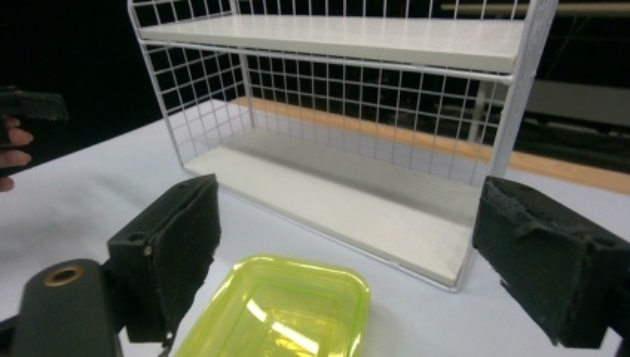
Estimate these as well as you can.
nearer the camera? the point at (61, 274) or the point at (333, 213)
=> point at (61, 274)
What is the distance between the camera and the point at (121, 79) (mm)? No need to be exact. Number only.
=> 785
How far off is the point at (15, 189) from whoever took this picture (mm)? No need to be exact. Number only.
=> 467
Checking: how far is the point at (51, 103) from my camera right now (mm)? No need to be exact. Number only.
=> 318
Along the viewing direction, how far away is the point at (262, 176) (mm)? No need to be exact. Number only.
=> 440
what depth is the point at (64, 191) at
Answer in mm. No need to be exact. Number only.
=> 458
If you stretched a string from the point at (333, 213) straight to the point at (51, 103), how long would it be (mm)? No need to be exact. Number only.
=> 309
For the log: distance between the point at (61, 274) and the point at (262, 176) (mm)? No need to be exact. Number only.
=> 381
